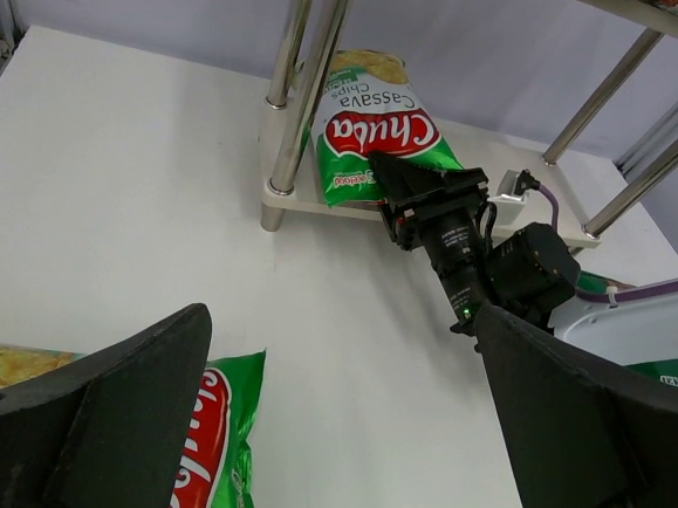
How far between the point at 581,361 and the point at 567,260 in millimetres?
334

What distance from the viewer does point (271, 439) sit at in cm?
40.1

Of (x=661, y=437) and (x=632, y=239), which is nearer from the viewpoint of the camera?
(x=661, y=437)

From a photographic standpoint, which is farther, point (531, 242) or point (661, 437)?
point (531, 242)

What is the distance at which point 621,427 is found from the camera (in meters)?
0.071

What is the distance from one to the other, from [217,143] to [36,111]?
21.1 cm

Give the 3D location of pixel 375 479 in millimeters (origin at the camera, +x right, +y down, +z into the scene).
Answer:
(33, 203, 407)

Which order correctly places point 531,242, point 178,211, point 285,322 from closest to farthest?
point 531,242
point 285,322
point 178,211

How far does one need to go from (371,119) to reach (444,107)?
0.426m

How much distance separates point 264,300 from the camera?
1.607ft

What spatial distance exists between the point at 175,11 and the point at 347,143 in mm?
394

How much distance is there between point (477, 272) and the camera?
0.433m

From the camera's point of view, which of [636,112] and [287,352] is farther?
[636,112]

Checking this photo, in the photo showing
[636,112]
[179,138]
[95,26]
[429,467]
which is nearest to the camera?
[429,467]

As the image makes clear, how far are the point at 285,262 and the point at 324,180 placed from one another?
0.370 ft

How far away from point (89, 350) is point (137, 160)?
0.829 ft

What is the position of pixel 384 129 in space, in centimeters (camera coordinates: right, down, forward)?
(4.8, -13.2, 48.1)

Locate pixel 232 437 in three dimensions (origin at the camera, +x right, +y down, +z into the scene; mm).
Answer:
(-76, 132, 328)

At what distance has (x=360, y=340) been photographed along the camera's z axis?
0.495 meters

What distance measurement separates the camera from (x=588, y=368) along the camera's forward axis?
0.296 ft

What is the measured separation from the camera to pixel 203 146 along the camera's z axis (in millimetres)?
609

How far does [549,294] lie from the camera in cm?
39.3

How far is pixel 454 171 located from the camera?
46.2 cm
